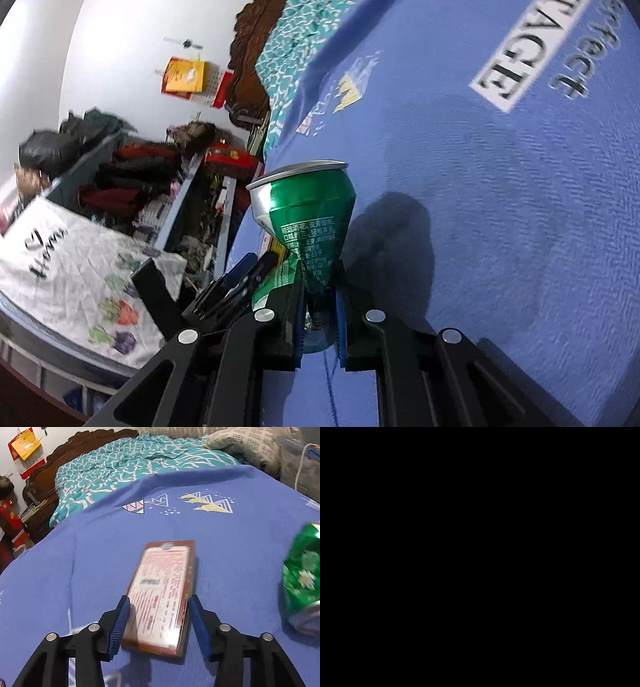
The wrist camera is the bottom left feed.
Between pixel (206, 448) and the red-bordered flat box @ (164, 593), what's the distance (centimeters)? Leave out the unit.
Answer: 94.3
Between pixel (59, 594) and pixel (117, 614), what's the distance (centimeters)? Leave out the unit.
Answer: 15.6
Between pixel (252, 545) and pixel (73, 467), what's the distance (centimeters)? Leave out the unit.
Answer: 185.3
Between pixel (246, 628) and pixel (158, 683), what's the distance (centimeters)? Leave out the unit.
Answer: 9.4
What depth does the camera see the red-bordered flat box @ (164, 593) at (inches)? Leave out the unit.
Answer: 5.0
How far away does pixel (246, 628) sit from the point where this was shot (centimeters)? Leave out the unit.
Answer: 11.1
